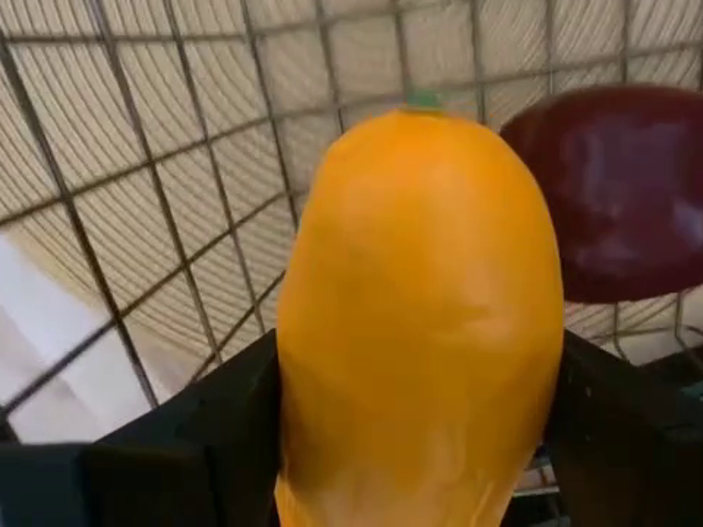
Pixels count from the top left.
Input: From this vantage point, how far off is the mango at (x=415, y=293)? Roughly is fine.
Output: approx. 80 mm
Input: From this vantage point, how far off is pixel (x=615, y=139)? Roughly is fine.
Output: approx. 135 mm
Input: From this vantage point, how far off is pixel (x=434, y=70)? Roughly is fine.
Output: approx. 172 mm
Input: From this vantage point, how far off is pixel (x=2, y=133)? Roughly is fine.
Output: approx. 187 mm
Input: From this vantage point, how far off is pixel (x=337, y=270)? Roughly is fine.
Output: approx. 83 mm
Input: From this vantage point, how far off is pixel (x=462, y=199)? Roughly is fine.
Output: approx. 81 mm
